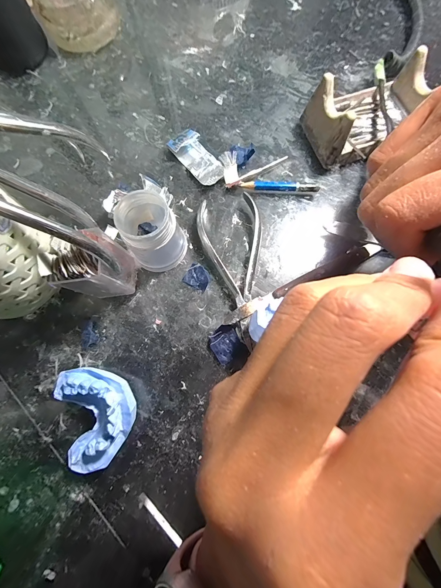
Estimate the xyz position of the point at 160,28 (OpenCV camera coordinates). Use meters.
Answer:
(-0.067, -0.293, 0.291)

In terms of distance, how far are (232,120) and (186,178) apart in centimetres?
7.6

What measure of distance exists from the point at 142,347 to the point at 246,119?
0.231 m

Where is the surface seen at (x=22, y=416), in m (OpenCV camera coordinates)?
(-0.141, 0.088, 0.189)

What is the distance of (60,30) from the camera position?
0.265 metres

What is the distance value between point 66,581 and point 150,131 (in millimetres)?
347

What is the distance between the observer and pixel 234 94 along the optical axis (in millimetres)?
262

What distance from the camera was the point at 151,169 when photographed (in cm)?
24.2

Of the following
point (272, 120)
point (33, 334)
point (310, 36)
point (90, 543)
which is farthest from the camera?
point (310, 36)

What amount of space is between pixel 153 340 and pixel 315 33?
355 mm

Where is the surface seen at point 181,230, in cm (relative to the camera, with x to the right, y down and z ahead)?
(-3.3, -5.4, 22.2)

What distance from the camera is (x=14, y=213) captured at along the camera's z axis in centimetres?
12.7

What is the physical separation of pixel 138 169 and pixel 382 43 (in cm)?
28.4

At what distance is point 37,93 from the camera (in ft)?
0.884

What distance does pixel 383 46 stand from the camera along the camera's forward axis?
0.272 metres

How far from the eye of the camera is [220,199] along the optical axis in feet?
0.756

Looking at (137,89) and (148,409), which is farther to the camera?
(137,89)

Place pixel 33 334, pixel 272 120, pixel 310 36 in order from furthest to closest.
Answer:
pixel 310 36 > pixel 272 120 > pixel 33 334

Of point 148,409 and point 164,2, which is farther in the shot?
point 164,2

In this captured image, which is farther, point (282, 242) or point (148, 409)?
point (282, 242)

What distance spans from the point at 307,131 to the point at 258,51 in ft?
0.377

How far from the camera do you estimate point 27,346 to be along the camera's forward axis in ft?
0.662

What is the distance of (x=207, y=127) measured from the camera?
25.4 centimetres
